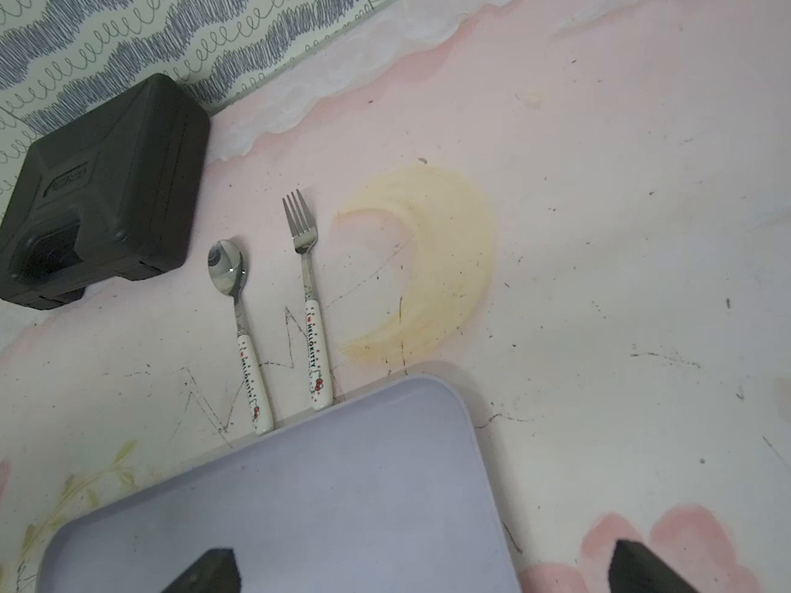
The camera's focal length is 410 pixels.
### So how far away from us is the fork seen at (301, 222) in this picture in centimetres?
35.7 centimetres

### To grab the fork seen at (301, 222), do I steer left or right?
left

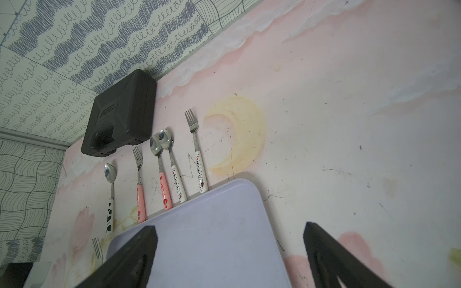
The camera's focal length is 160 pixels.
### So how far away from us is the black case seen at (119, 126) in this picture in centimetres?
39.9 centimetres

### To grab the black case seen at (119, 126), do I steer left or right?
left

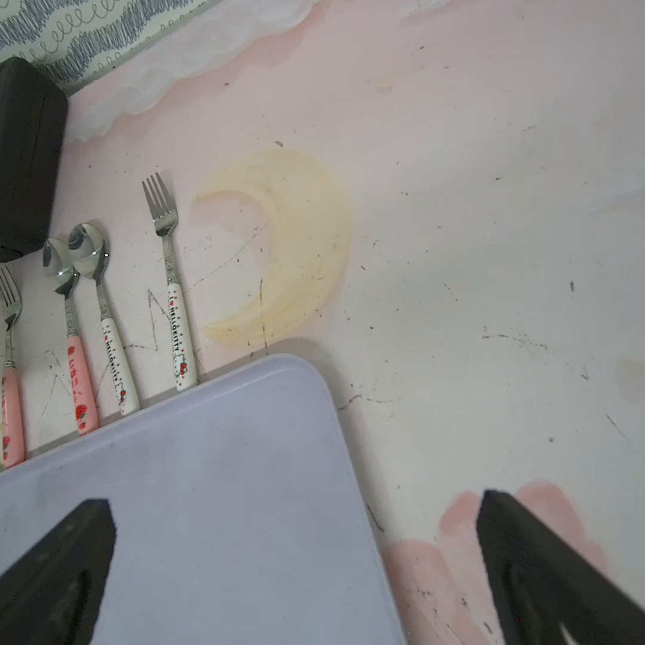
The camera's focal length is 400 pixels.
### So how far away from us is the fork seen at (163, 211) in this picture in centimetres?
35.5 centimetres

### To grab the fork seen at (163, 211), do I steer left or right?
left

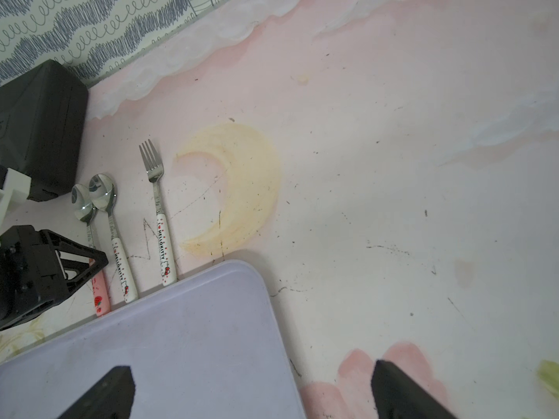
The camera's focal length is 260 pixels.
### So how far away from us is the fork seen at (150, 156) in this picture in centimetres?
35.0 centimetres

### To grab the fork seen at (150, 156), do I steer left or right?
left

